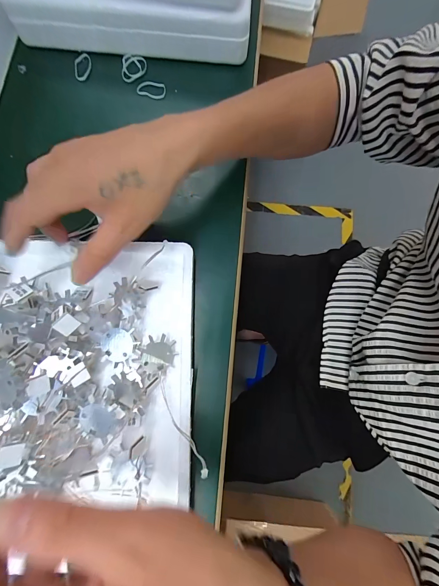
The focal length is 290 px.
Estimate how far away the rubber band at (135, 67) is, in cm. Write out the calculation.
Endpoints: (131, 55), (131, 83)
Physical span: about 3.4 cm
Span in pixels = 83 - 55 = 28 px
Distance from the camera = focal length * physical span / span in pixels = 290 * 3.4 / 28 = 35.2 cm
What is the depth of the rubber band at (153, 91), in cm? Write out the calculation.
Endpoints: (136, 87), (166, 93)
Physical span: about 3.5 cm
Span in pixels = sqrt((166 - 136)^2 + (93 - 87)^2) = 31 px
Distance from the camera = focal length * physical span / span in pixels = 290 * 3.5 / 31 = 32.7 cm
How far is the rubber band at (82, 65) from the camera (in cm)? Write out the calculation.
Endpoints: (83, 52), (83, 82)
Physical span: about 3.5 cm
Span in pixels = 82 - 52 = 30 px
Distance from the camera = focal length * physical span / span in pixels = 290 * 3.5 / 30 = 33.8 cm
